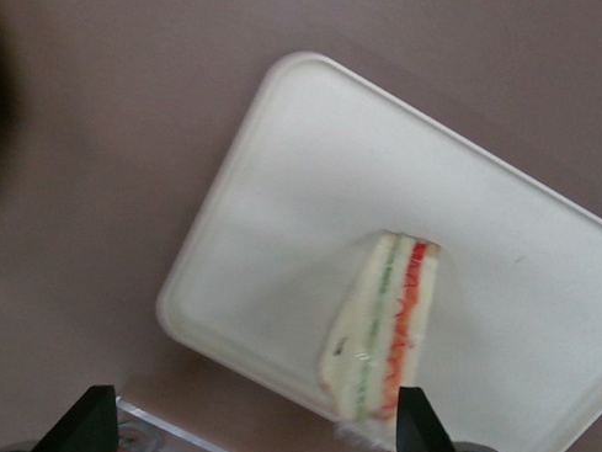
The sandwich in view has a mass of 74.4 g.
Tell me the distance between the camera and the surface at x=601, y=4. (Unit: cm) 32.3 cm
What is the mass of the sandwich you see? The sandwich has a mass of 74.4 g.
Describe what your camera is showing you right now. A wrapped triangular sandwich with red and green filling layers lies on a white tray on a brownish surface, with dark gripper fingertips at the bottom edge.
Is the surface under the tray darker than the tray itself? Yes, it is darker.
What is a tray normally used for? A tray is normally used for holding, carrying or serving items such as food.
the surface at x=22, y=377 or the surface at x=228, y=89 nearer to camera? The surface at x=228, y=89
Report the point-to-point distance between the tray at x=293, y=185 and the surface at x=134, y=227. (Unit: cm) 14.0 cm
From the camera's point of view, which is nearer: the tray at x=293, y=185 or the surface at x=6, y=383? The tray at x=293, y=185
